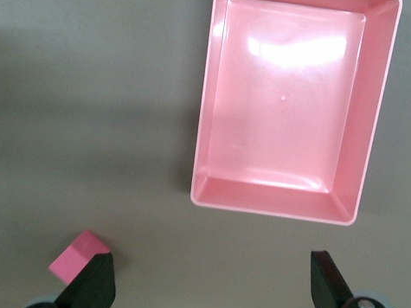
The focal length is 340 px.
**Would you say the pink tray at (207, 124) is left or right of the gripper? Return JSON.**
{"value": "left"}

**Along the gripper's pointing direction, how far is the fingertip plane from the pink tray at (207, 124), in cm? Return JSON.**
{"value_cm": 35.6}

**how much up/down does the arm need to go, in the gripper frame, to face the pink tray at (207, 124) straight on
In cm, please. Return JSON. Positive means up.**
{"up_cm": 3.4}

